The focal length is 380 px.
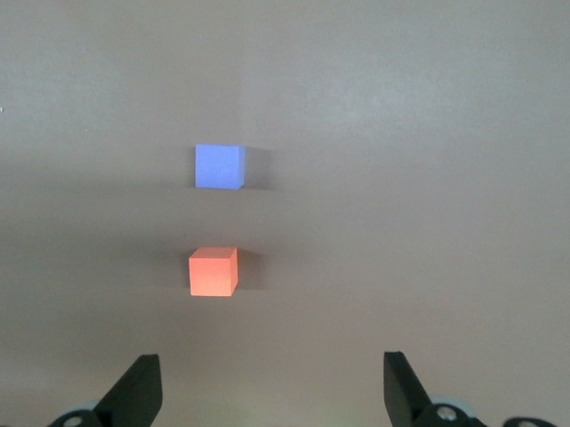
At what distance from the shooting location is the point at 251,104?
567mm

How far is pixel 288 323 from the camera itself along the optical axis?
2.115 feet

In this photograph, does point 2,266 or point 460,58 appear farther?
point 2,266

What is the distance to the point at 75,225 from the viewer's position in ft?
2.046

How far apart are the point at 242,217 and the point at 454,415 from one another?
0.523m

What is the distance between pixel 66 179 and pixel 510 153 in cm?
69.0

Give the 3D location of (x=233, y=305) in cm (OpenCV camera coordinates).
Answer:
(-8.8, 15.6, 64.2)

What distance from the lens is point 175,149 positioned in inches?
23.16

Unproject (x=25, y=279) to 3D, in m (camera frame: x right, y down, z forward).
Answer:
(-0.439, 0.113, 0.649)

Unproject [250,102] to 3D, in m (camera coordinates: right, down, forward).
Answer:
(-0.050, -0.165, 0.566)

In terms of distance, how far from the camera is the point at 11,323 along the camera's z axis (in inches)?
26.33

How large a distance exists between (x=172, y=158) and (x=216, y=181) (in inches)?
4.04

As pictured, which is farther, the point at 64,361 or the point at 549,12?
the point at 64,361

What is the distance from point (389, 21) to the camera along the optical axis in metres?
0.532

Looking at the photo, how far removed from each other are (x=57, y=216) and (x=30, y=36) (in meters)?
0.268

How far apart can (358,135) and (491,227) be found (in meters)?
0.259

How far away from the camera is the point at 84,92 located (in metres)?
0.576

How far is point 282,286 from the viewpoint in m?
0.630

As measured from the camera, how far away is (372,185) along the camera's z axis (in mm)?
584

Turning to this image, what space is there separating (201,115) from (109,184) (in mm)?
186

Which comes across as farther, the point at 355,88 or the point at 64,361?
the point at 64,361
